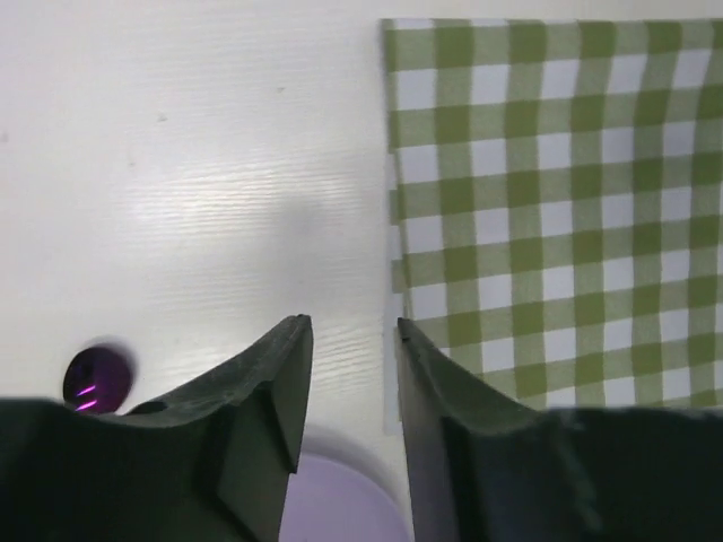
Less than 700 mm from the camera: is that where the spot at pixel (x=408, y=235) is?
Yes.
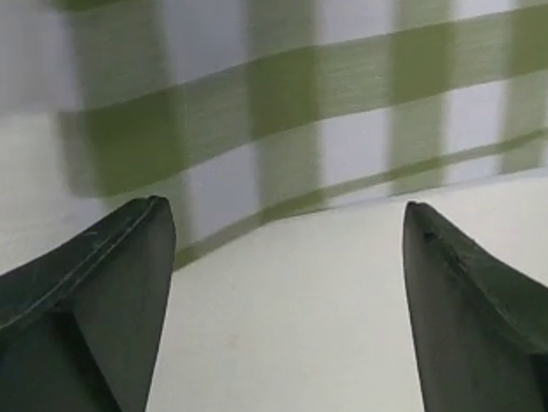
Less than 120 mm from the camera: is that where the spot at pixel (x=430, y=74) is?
No.
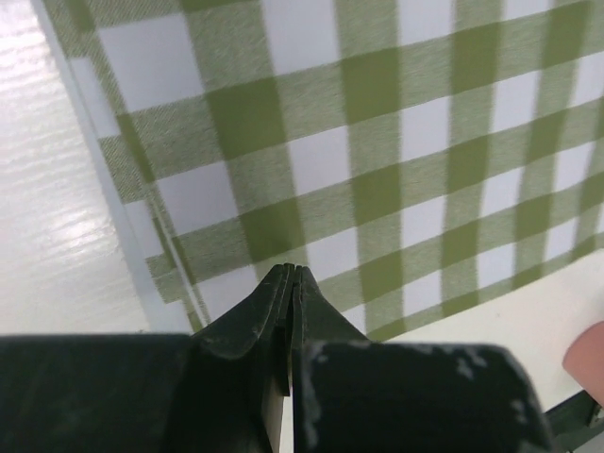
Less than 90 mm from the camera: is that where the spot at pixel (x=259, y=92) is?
No.
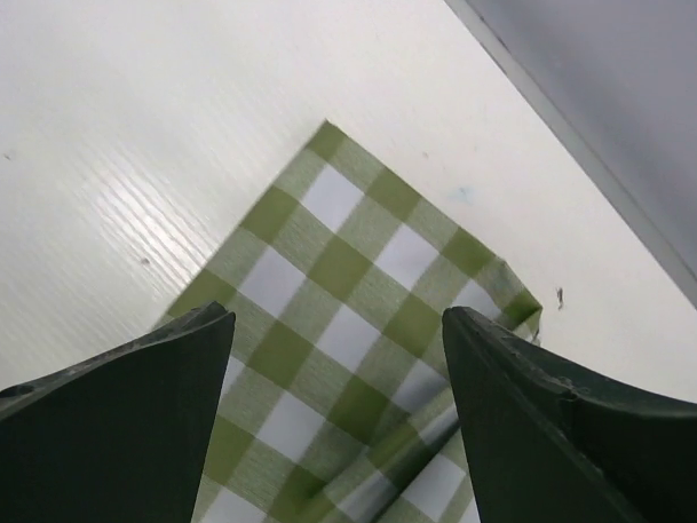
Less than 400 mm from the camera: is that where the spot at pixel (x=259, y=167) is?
Yes.
